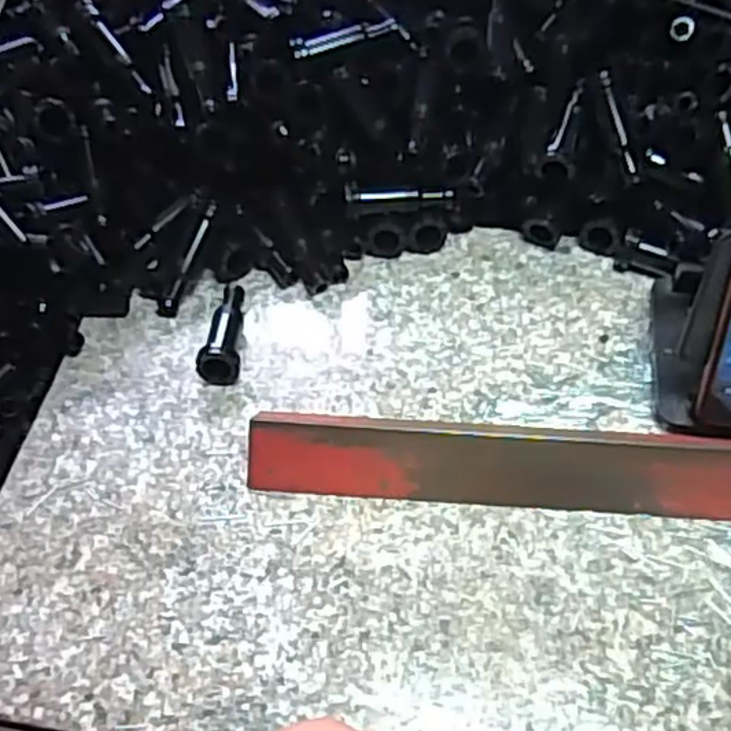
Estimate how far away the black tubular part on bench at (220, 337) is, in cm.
48.3
